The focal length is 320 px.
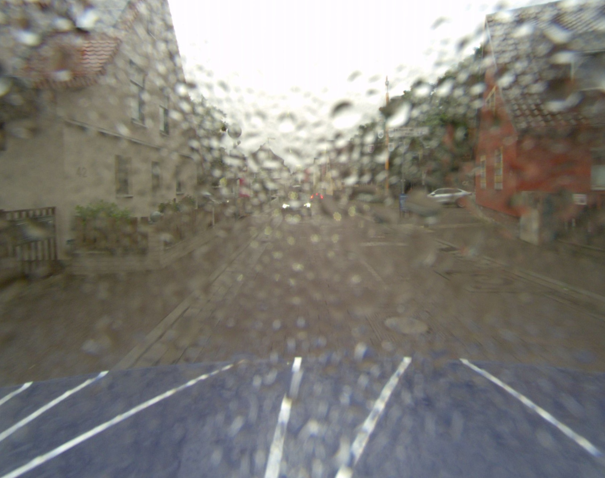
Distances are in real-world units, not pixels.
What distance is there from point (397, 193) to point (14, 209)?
48148mm

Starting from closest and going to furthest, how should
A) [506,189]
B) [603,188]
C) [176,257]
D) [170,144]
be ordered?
[176,257], [603,188], [506,189], [170,144]

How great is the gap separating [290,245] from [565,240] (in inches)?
268

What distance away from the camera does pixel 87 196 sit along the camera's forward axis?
21.4 ft

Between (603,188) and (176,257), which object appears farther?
(603,188)

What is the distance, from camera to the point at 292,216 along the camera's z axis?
20.6 metres

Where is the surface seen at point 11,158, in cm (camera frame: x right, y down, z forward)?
(-516, -143, 554)

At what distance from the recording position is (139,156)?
849 centimetres

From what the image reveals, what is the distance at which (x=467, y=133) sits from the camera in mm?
28371

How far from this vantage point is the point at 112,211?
24.3 ft

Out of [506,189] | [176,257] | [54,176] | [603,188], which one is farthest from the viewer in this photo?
[506,189]

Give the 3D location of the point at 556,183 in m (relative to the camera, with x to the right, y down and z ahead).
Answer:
(6.62, -1.48, 8.41)

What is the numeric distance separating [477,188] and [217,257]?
43.2 ft

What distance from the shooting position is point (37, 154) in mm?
5554

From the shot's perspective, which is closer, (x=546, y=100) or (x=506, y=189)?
(x=546, y=100)

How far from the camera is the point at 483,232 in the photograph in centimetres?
1201

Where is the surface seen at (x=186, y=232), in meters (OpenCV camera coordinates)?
(-2.72, -0.17, 7.57)

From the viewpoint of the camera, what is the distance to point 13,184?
5.64 meters

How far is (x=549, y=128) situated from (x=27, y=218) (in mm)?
11636

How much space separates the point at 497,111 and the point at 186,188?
1166cm

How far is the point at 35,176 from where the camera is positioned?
18.4 ft

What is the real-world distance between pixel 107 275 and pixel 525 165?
33.6 feet

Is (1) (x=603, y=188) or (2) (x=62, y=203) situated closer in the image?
(2) (x=62, y=203)
